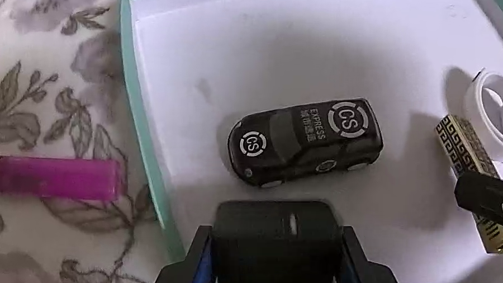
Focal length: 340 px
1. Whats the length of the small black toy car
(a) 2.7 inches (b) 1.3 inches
(a)
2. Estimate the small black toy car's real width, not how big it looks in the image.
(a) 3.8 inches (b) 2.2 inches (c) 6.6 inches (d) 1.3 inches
(d)
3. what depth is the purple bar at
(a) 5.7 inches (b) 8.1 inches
(a)
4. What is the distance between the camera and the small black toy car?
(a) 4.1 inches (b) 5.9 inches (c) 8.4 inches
(b)
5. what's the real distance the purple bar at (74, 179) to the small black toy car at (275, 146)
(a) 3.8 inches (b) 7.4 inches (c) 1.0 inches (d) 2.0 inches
(a)
